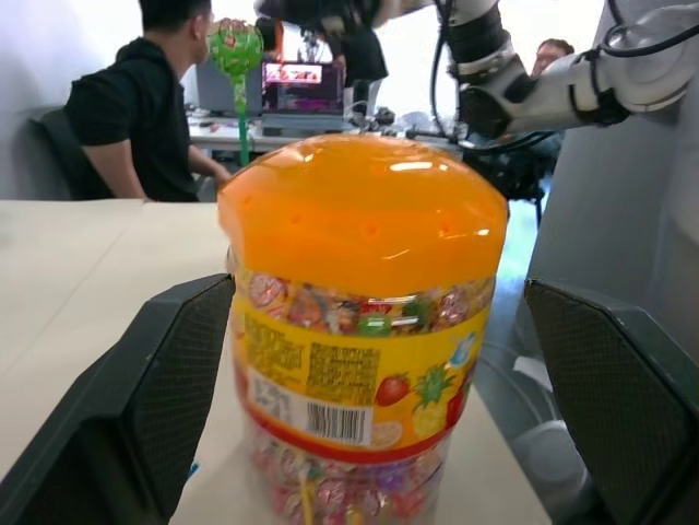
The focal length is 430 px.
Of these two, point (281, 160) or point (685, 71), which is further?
point (685, 71)

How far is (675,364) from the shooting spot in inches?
2.46

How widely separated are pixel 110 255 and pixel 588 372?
599mm

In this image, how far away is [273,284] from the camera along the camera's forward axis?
16.9cm

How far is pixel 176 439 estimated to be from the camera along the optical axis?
69 mm

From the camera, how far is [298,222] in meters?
0.158

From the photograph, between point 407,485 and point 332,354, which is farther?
point 407,485

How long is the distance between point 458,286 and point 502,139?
335 millimetres

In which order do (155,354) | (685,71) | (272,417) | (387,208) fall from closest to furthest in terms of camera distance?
1. (155,354)
2. (387,208)
3. (272,417)
4. (685,71)

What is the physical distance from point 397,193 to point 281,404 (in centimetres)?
10.8

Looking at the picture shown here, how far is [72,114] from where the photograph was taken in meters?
0.893

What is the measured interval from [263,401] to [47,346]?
297 millimetres

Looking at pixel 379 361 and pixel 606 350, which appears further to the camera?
pixel 379 361

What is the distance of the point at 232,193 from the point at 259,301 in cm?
4.8

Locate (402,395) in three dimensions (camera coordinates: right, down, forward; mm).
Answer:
(23, 56, 183)

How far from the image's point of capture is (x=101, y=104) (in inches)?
35.02

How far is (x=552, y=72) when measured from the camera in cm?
40.3

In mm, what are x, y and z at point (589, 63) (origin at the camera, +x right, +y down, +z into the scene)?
(212, -175, 375)

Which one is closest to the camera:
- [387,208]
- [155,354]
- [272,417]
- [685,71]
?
[155,354]

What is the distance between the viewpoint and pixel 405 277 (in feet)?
0.513

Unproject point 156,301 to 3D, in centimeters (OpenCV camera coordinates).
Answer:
(-3.4, 0.7, 7.8)

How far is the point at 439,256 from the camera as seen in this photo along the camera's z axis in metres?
0.159

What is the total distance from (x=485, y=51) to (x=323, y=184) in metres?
0.314
